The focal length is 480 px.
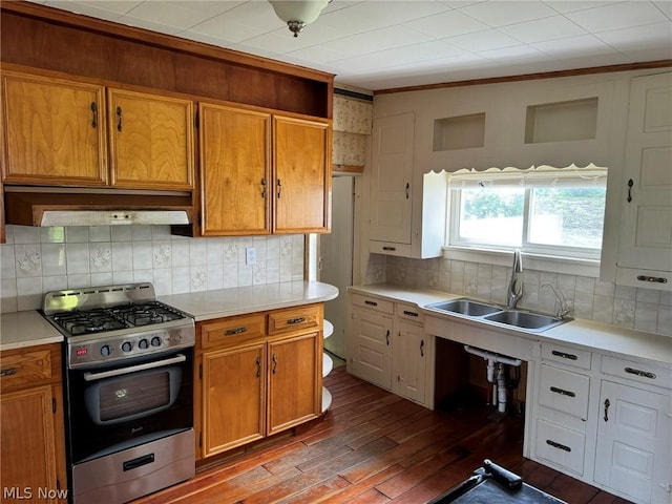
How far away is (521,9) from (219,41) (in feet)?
5.30

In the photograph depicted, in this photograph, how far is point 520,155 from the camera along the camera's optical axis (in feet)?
10.5

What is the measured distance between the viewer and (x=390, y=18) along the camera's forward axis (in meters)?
2.22

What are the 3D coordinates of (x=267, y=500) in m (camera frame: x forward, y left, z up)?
(2.53, 0.37, -1.32)

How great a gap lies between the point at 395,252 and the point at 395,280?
0.49 metres

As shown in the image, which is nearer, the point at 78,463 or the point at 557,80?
the point at 78,463

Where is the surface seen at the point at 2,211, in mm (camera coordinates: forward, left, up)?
(2260, 1582, 192)

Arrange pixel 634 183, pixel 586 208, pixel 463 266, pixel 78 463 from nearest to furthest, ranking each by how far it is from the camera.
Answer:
pixel 78 463 → pixel 634 183 → pixel 586 208 → pixel 463 266

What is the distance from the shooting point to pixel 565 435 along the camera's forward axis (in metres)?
2.81

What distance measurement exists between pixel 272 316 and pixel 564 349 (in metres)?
1.75

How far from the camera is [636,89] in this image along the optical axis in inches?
106

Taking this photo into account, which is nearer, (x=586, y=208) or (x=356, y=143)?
(x=586, y=208)

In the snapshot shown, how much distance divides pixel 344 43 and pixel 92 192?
160 cm

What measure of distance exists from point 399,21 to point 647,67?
150 cm

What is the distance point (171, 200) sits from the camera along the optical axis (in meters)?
2.81

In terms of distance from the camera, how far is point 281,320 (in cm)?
300

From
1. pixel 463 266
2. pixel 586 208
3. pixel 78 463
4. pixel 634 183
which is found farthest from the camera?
pixel 463 266

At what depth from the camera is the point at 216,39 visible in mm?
2686

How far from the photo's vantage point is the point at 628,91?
2.73 meters

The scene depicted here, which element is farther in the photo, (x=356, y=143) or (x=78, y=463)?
(x=356, y=143)

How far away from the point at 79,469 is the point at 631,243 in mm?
3186

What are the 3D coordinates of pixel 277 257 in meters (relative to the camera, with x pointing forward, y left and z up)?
(3.59, 0.44, -0.04)

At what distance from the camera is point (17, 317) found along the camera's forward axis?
2.47 meters
